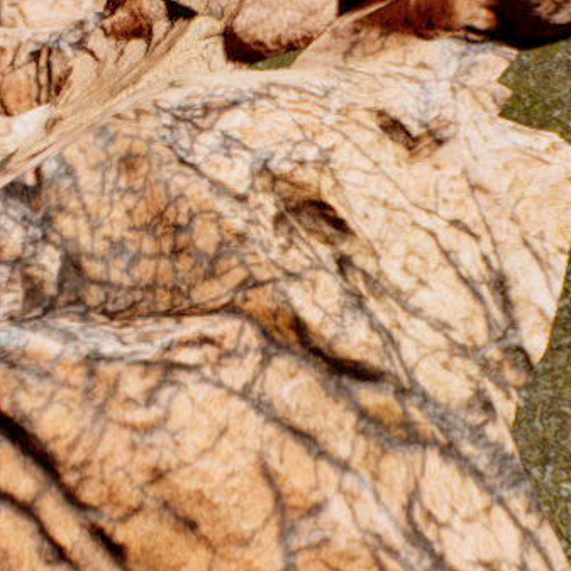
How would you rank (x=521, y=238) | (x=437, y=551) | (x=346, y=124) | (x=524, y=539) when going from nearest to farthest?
(x=437, y=551), (x=524, y=539), (x=346, y=124), (x=521, y=238)

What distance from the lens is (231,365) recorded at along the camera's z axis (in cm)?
322

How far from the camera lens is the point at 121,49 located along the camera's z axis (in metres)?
8.78

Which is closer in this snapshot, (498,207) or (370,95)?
(498,207)

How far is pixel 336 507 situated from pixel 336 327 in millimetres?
968

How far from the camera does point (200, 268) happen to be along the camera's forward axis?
3.38 metres

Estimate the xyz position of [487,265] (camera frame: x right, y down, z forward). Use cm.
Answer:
(148, -20, 452)

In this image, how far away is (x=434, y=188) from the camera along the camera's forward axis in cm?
466

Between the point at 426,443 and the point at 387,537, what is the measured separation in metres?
0.64

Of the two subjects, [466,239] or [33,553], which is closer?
[33,553]

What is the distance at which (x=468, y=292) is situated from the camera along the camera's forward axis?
4382 millimetres

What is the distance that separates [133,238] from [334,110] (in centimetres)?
197

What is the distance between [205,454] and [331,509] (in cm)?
72

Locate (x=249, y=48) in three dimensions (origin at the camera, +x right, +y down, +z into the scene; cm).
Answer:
(-51, -333, 727)

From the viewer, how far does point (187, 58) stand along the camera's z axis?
740 centimetres

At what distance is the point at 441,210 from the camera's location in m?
4.55

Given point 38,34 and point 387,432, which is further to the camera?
point 38,34

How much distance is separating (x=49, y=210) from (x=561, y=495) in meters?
3.81

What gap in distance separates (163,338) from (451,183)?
281cm

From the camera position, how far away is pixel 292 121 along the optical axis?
4072 millimetres

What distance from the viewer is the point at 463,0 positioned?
5897 mm

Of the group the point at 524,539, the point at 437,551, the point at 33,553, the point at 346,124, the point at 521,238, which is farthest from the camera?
the point at 521,238

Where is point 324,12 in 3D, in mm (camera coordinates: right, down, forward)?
(501, -3680, 7117)
